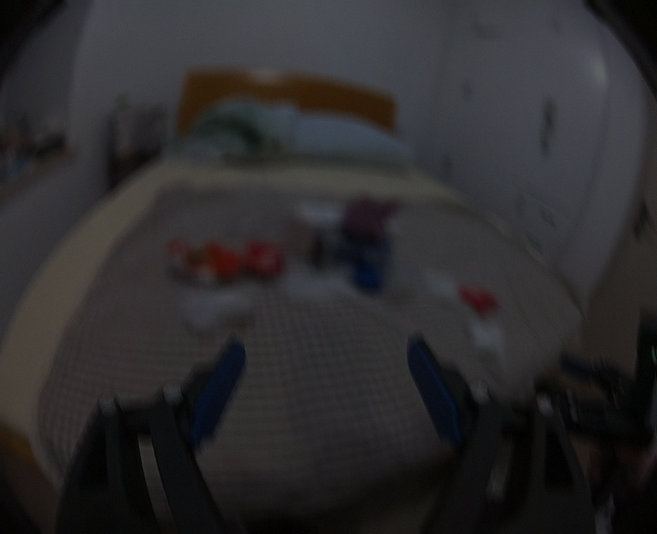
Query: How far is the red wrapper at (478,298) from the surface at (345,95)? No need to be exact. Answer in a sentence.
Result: The segment joining the red wrapper at (478,298) and the surface at (345,95) has a length of 75 inches.
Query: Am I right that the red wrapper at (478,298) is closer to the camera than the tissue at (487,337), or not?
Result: no
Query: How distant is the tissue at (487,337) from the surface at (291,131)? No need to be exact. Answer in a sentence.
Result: The distance separating the surface at (291,131) and the tissue at (487,337) is roughly 42 inches.
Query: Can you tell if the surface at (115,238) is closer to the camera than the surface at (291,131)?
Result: yes
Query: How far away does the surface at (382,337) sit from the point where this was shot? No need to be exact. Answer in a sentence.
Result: The surface at (382,337) lies at roughly 12 inches from the camera.
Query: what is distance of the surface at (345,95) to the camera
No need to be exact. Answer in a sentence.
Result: The camera sees the surface at (345,95) at a depth of 63 inches.
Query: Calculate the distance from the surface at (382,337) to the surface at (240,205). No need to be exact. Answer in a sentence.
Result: The surface at (382,337) and the surface at (240,205) sit about 17 inches from each other.
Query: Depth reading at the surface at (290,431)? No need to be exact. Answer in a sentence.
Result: The distance between the lens and the surface at (290,431) is 7 inches.
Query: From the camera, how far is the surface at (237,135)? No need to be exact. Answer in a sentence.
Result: The estimated depth of the surface at (237,135) from the camera is 35 inches.
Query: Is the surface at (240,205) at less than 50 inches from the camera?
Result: yes
